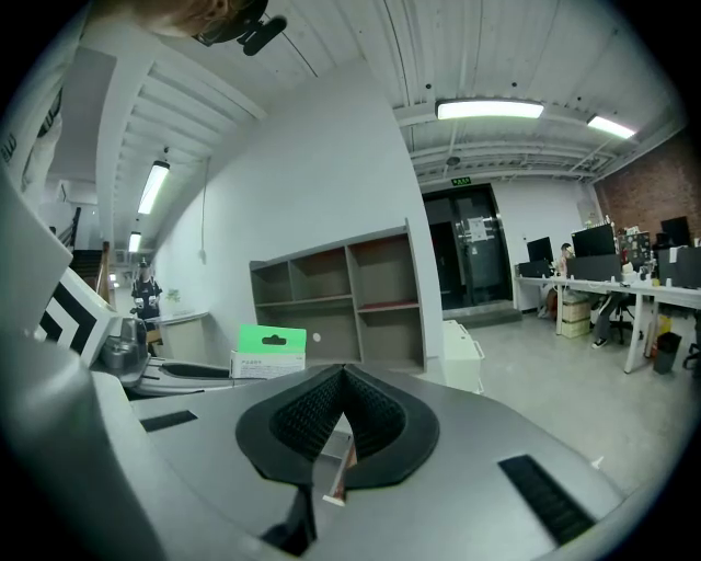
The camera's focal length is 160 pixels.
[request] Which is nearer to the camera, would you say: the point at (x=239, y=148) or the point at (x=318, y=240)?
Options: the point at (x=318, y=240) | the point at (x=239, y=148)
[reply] the point at (x=318, y=240)
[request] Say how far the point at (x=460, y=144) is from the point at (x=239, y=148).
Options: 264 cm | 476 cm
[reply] 264 cm
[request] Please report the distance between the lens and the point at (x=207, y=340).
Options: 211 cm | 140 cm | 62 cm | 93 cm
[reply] 140 cm
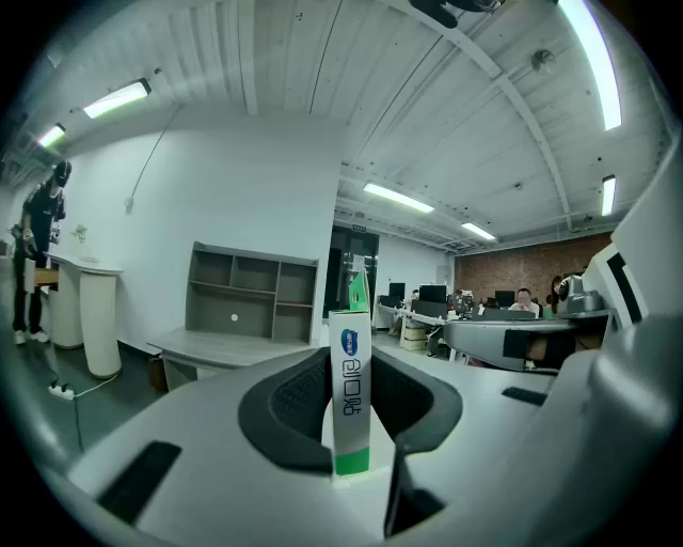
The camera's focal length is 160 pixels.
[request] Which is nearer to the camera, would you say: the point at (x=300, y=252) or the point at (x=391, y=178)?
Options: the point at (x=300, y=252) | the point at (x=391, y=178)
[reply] the point at (x=300, y=252)
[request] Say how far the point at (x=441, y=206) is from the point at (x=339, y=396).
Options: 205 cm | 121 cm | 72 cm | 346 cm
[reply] 346 cm
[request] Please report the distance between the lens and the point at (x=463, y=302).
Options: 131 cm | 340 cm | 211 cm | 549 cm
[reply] 211 cm
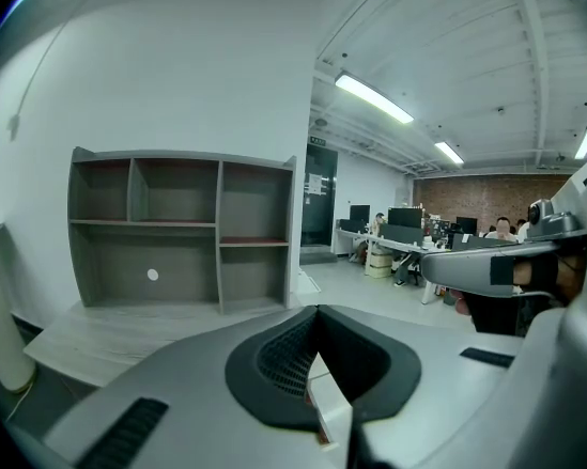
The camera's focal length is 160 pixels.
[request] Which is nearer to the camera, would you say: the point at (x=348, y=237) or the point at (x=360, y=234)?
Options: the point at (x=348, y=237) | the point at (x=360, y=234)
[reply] the point at (x=360, y=234)
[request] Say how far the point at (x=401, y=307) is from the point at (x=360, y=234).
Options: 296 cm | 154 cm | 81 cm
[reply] 154 cm
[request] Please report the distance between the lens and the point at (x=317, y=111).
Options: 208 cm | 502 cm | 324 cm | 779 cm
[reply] 208 cm
